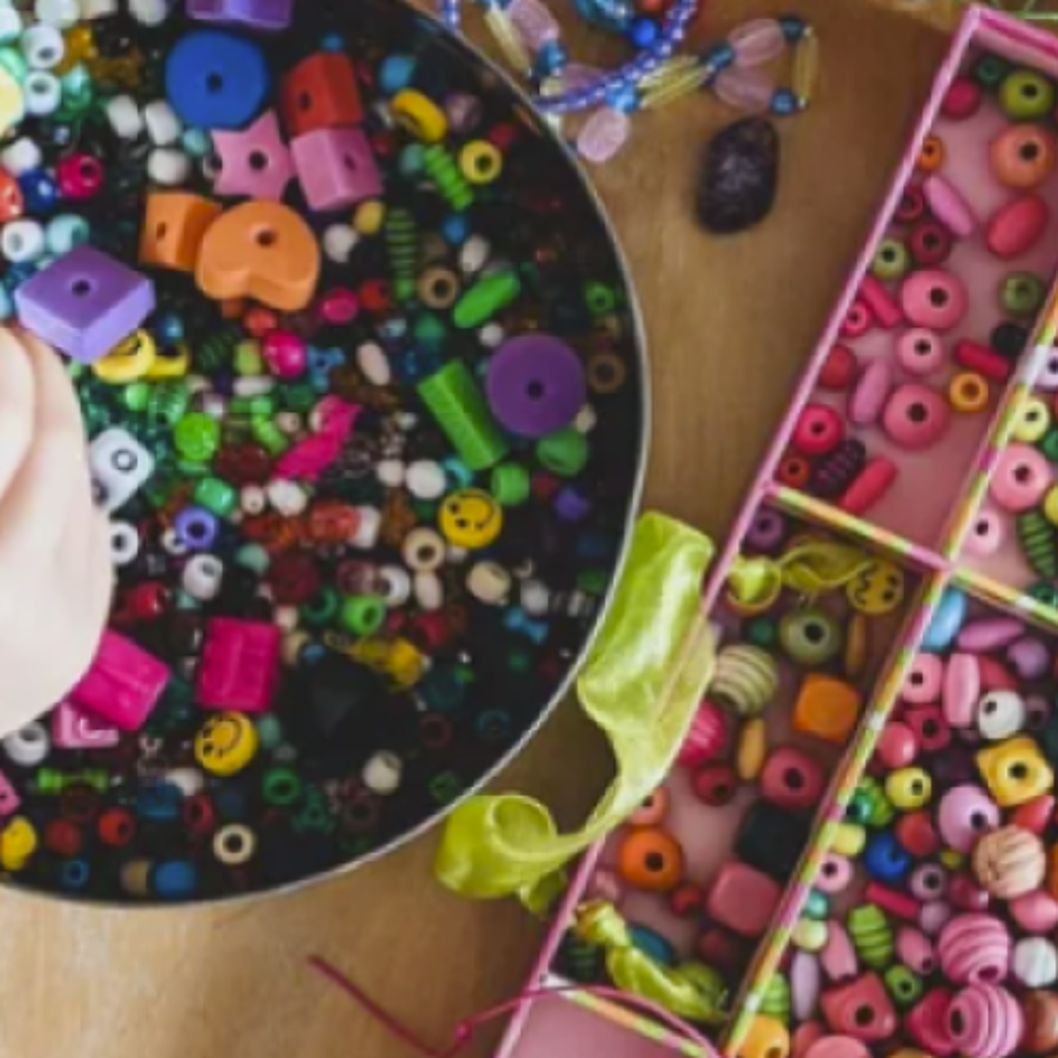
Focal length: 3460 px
<question>How far is the purple cube bead at (x=85, y=303) from me, looking through this camera?</question>
<answer>About 40.6 cm</answer>
<question>Give an estimate of the distance between the blue bead at (x=216, y=79) and the purple disc bead at (x=536, y=386).</question>
<answer>About 5.4 cm</answer>
<question>Give me the depth of the purple disc bead at (x=536, y=386).</question>
<answer>About 40.9 cm</answer>
<question>Now find how far the purple cube bead at (x=85, y=303) is from the round pink bead at (x=915, y=417).</question>
<answer>About 9.9 cm</answer>
